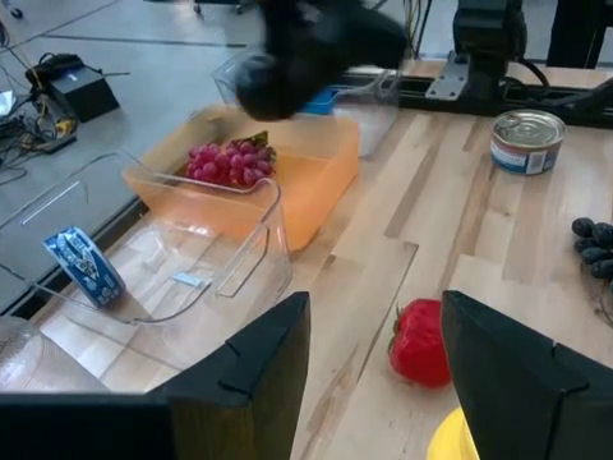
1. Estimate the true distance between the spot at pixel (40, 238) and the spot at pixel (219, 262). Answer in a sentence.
distance from the spot at pixel (40, 238) to the spot at pixel (219, 262) is roughly 18.5 cm
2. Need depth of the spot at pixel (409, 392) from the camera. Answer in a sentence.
The spot at pixel (409, 392) sits 32.7 cm from the camera.
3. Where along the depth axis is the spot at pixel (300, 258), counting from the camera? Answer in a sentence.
The spot at pixel (300, 258) appears at a camera distance of 45.9 cm.
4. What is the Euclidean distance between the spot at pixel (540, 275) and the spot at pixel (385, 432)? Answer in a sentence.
A straight line from the spot at pixel (540, 275) to the spot at pixel (385, 432) would be 21.3 cm long.
